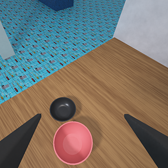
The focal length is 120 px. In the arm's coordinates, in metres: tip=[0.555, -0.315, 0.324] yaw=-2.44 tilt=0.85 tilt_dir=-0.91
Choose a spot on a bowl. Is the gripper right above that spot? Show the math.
Bowl: at (72, 143)
Where the gripper would land, going straight down: (72, 148)
Error right in the picture: about 0.000 m
Error up in the picture: about 0.013 m
Picture right, in the arm's axes = (cos(yaw), sin(yaw)) = (cos(-2.44), sin(-2.44)) = (-0.764, -0.645)
Picture up, in the arm's axes = (-sin(yaw), cos(yaw)) = (0.645, -0.764)
Move = error right * picture right + error up * picture up = 0.000 * (-0.764, -0.645) + 0.013 * (0.645, -0.764) = (0.008, -0.010) m
Goal = tip + move = (0.555, -0.315) + (0.008, -0.010) = (0.563, -0.325) m
Distance to move = sqrt(0.008^2 + (-0.010)^2) = 0.013 m
Lined up (within 0.02 m)? 0.013 < 0.02, so yes
